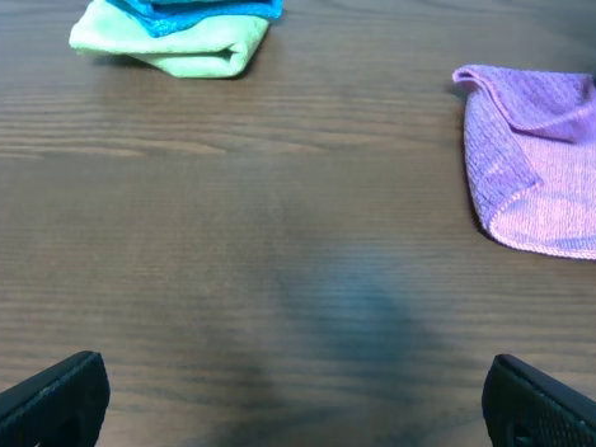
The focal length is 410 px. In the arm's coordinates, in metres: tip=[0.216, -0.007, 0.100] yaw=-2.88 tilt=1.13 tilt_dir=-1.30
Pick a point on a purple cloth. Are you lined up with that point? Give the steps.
Purple cloth: pixel (581, 151)
Spot straight below the gripper: below the image
Error right in the image ~ 0.212 m
Error up in the image ~ 0.201 m
Image right, in the arm's axes = (cos(yaw), sin(yaw)) = (cos(-2.88), sin(-2.88)) = (-0.966, -0.259)
Image up, in the arm's axes = (-sin(yaw), cos(yaw)) = (0.259, -0.966)
Move = error right * image right + error up * image up = 0.212 * (-0.966, -0.259) + 0.201 * (0.259, -0.966) = (-0.153, -0.249) m
New position = tip + move = (0.216, -0.007) + (-0.153, -0.249) = (0.063, -0.256) m
Length of the move = sqrt((-0.153)**2 + (-0.249)**2) = 0.292 m
Lined up (within 0.02 m)? 0.292 >= 0.02, so no
